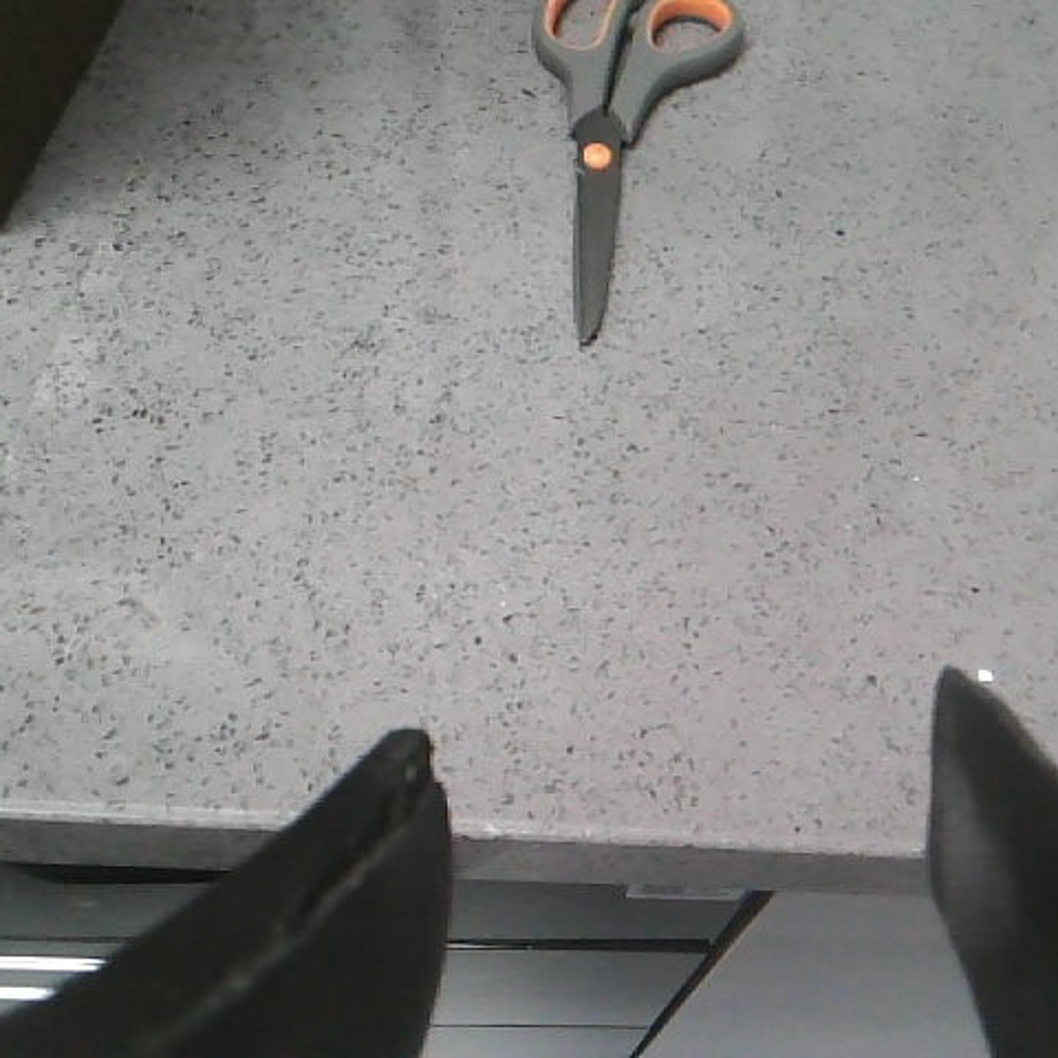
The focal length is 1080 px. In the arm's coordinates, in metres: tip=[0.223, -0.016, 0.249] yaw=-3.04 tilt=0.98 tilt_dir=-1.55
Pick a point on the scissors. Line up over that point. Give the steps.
Scissors: at (616, 78)
Going straight down, the gripper lands at: (624, 1040)
Offset right in the picture ≈ -0.010 m
Offset up in the picture ≈ 0.321 m
Picture right, in the arm's axes = (cos(yaw), sin(yaw)) = (cos(-3.04), sin(-3.04)) = (-0.995, -0.101)
Picture up, in the arm's axes = (-sin(yaw), cos(yaw)) = (0.101, -0.995)
Move = offset right * picture right + offset up * picture up = -0.010 * (-0.995, -0.101) + 0.321 * (0.101, -0.995) = (0.042, -0.318) m
Goal = tip + move = (0.223, -0.016) + (0.042, -0.318) = (0.265, -0.334) m
Length of the move = sqrt(0.042^2 + (-0.318)^2) = 0.321 m
Lined up before moving (within 0.02 m)? 0.321 >= 0.02, so no
